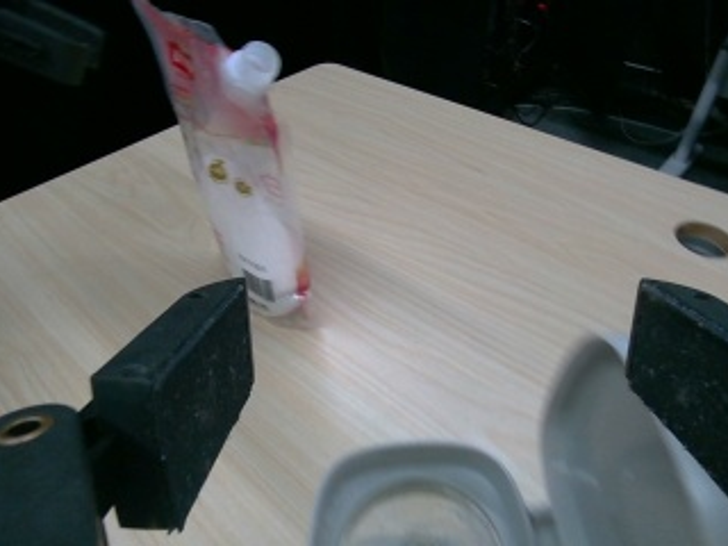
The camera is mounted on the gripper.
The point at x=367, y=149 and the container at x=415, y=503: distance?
Estimated: 0.378 meters.
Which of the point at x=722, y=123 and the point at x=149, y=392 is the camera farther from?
The point at x=722, y=123 is the farther one.
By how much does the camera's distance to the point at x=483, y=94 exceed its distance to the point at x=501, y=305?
It's 1.334 meters farther away.
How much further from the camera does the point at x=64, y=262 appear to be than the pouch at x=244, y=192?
0.141 meters more distance.
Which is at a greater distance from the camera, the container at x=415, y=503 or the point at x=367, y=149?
The point at x=367, y=149 is further away.
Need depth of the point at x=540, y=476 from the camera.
About 0.274 meters from the camera.
